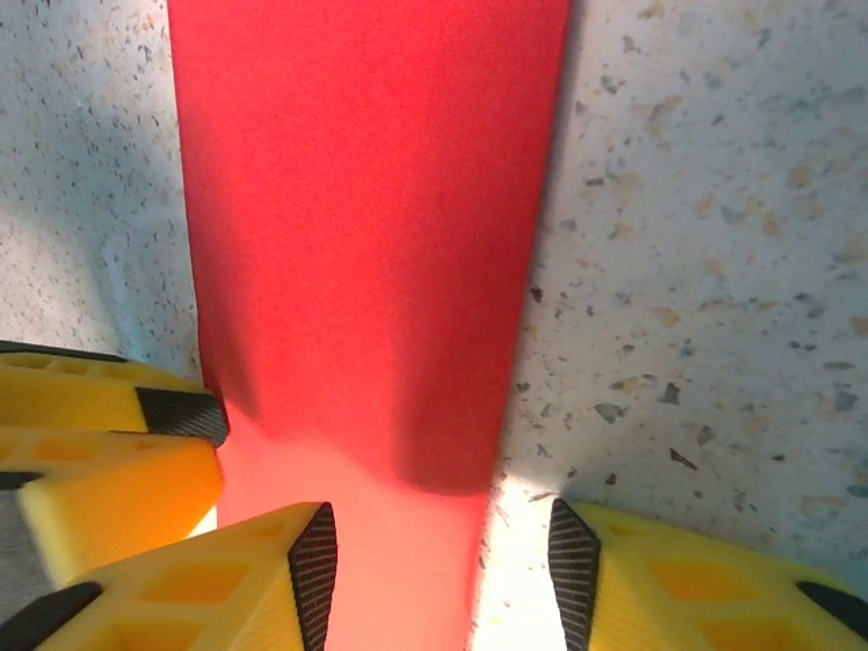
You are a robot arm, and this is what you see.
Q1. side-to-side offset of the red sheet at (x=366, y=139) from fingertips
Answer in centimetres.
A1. left by 1.4 centimeters

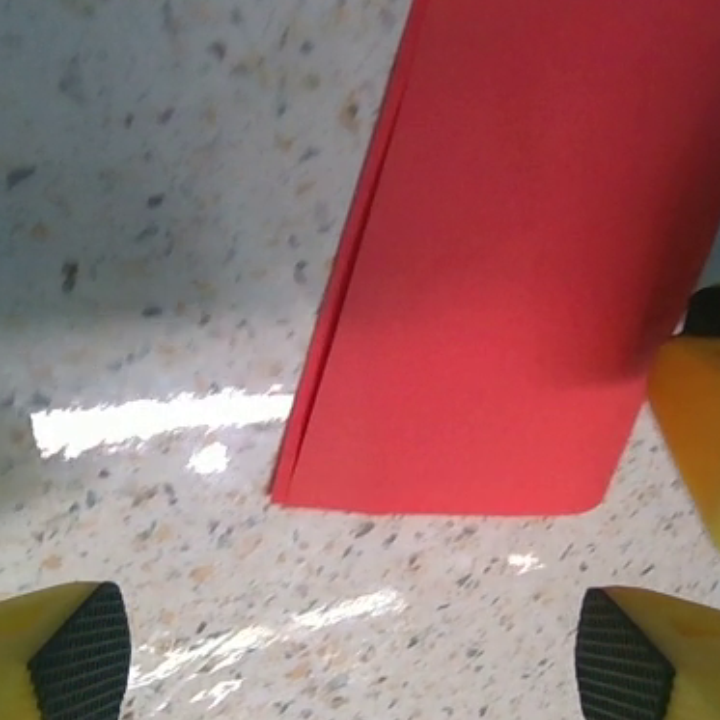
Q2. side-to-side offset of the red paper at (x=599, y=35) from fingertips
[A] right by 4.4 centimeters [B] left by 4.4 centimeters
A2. [A] right by 4.4 centimeters

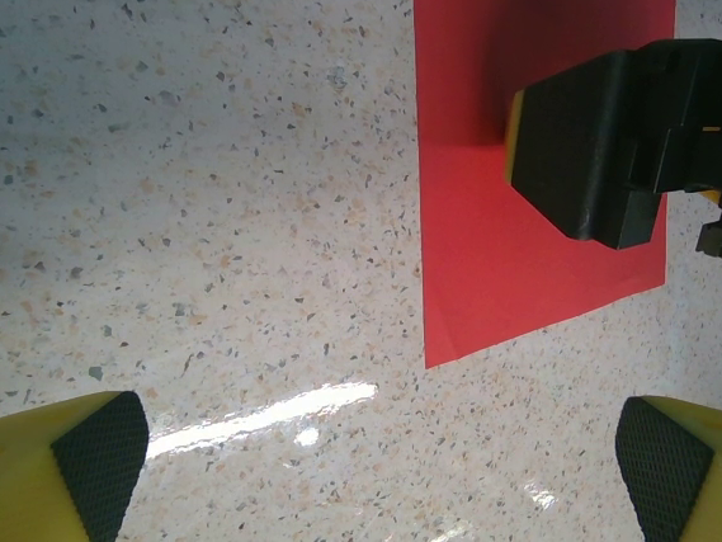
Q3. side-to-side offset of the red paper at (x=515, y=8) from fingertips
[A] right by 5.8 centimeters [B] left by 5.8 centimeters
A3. [A] right by 5.8 centimeters

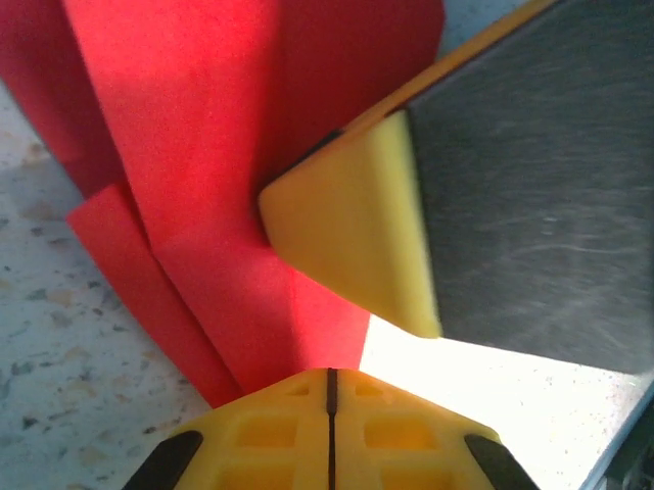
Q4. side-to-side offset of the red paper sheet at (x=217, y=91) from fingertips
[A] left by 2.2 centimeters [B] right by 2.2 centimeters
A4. [A] left by 2.2 centimeters

